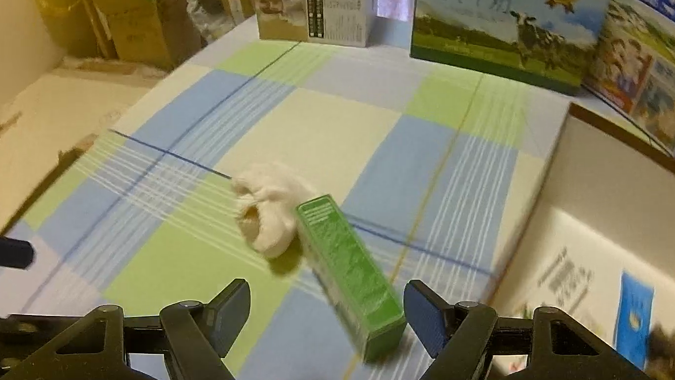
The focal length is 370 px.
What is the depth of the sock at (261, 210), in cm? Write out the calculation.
Actual span: about 6.5 cm
Edge pixels: (242, 235), (292, 173)
Span in the image = sqrt((292 - 242)^2 + (235 - 173)^2) = 80 px
Depth = focal length * actual span / span in the image = 370 * 6.5 / 80 = 30.1 cm
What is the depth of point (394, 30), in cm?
58.4
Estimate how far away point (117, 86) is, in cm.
104.7
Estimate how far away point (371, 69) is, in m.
0.494
